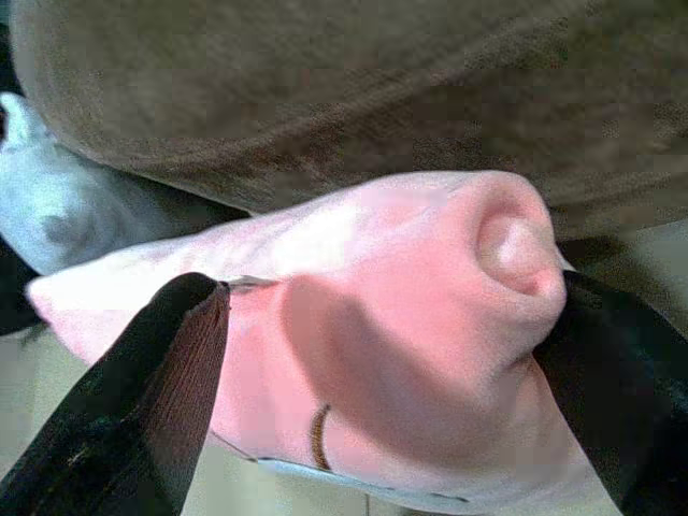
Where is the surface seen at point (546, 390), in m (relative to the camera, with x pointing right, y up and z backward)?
(0.044, -0.029, -0.093)

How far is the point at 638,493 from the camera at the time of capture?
67mm

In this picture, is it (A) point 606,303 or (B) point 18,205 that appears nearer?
(A) point 606,303

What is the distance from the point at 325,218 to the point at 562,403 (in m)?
0.075

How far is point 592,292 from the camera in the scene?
7.9cm

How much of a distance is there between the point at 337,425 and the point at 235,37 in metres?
0.108

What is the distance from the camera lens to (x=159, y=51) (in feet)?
0.466

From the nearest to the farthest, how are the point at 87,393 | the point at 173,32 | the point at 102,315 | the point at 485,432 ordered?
the point at 87,393 → the point at 485,432 → the point at 173,32 → the point at 102,315

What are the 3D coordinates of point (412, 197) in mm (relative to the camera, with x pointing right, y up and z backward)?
(16, 14, -102)

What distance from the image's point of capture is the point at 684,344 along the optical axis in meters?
0.067

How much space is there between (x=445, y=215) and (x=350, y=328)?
0.108 feet

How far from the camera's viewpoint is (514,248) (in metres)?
0.084

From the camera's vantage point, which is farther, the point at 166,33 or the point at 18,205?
the point at 18,205

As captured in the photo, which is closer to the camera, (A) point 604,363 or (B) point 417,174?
(A) point 604,363

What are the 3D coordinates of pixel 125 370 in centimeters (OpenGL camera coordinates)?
(-3.3, -1.7, -6.5)

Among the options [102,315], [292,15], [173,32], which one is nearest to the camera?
[292,15]

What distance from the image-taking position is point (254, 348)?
11.8 centimetres

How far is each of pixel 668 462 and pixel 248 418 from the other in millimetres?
97

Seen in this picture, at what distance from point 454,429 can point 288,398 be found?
0.043 m

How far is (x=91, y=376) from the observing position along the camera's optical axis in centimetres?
6.6

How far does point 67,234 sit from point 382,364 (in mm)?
254

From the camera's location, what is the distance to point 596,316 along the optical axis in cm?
7.4

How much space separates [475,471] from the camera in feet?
0.302
